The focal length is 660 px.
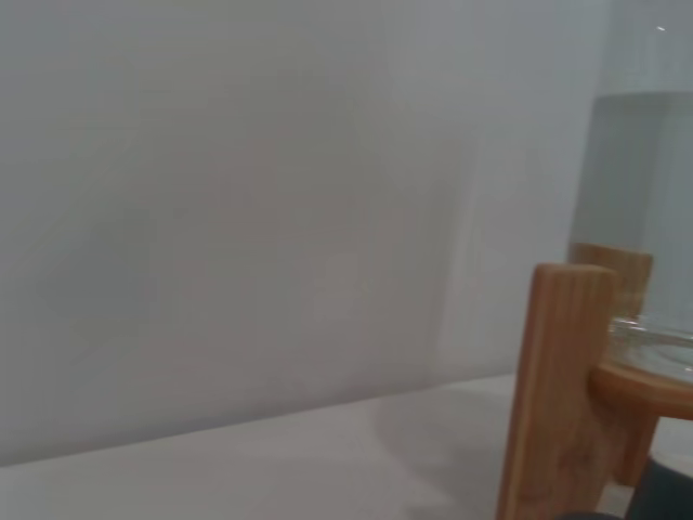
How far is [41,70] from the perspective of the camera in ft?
1.06

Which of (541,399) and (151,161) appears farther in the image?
(151,161)

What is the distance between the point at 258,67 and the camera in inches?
15.42

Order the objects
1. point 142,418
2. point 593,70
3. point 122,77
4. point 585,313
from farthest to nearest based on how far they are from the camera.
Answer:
1. point 593,70
2. point 142,418
3. point 122,77
4. point 585,313

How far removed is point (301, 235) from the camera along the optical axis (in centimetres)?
44.4

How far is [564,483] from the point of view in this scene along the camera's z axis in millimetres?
296

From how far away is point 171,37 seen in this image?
0.36 metres

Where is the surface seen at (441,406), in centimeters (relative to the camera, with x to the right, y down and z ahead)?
(7.9, 11.2, 51.2)

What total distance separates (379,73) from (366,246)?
0.399ft

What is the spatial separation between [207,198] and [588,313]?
0.739 ft

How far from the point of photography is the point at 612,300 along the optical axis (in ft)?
0.93

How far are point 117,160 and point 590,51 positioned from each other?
0.42 metres

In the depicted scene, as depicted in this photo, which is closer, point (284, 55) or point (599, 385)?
point (599, 385)

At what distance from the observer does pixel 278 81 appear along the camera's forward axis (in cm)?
40.3

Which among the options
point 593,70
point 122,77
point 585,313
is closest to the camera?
point 585,313

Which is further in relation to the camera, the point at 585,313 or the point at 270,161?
the point at 270,161

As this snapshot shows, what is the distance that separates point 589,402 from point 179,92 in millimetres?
263

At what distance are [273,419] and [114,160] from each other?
0.673 ft

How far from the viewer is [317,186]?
441 millimetres

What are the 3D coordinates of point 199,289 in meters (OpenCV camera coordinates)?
(-0.086, 0.017, 0.408)

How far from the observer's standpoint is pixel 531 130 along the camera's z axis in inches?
22.12

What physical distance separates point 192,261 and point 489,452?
231 mm

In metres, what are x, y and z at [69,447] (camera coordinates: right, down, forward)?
(-0.157, 0.108, 0.387)
